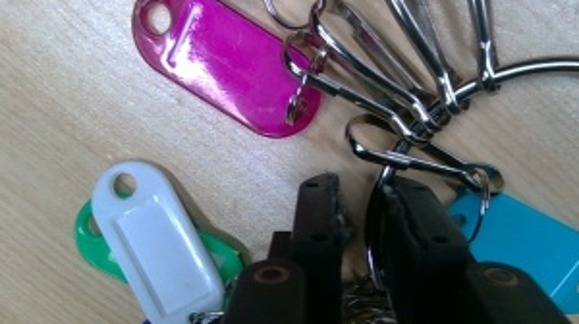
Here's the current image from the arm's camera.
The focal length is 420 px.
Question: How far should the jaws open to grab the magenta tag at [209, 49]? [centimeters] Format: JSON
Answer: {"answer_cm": 2.2}

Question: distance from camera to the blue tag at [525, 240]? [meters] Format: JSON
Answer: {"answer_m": 0.103}

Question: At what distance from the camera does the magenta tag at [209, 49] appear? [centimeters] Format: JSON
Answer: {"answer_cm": 9.8}

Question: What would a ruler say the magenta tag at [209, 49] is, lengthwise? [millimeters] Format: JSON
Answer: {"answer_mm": 49}

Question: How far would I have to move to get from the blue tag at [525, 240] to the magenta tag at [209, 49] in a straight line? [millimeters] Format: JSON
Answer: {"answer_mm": 89}

